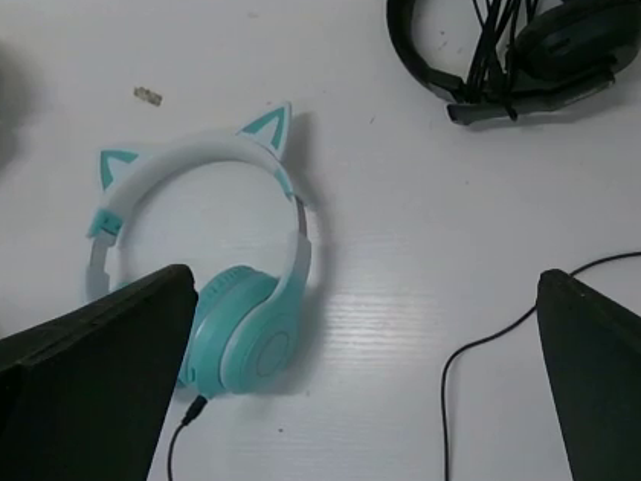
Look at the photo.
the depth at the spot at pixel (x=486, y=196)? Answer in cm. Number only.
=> 42.2
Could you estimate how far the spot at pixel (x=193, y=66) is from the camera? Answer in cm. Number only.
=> 52.3
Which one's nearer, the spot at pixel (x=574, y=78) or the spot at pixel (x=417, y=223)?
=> spot at pixel (x=574, y=78)
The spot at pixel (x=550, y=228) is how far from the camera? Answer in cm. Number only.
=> 40.4
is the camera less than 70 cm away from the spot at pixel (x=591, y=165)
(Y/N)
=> Y
